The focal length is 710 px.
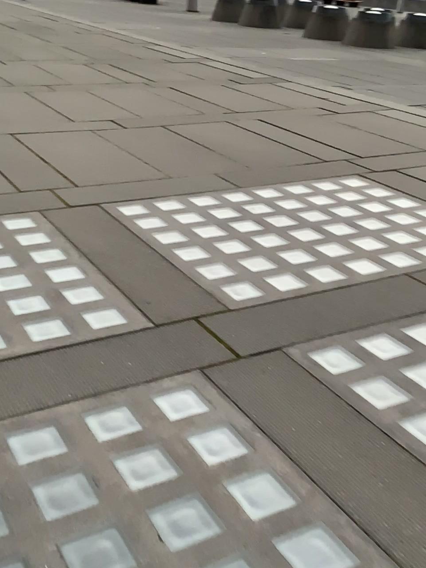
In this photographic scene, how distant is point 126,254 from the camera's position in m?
3.91

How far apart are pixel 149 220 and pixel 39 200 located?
78 centimetres

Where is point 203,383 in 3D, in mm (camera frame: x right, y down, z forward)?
(-39, 388, 2771)

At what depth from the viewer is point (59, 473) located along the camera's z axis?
2.23 m

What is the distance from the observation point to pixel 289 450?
2410 mm

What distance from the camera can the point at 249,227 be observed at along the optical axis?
4428mm

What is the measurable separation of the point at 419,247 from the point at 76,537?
2911 mm

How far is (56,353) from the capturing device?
2920 mm

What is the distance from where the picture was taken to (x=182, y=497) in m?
2.18

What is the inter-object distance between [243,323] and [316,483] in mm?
1095

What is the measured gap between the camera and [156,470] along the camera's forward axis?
2.29m

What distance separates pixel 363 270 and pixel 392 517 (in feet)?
6.34

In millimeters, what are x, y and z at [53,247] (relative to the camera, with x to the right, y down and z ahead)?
(-886, -204, 3934)

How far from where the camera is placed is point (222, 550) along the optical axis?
78.0 inches

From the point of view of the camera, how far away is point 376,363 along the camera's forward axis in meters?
3.00

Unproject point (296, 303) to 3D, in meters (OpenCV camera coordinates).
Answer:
(0.41, 0.10, 3.46)
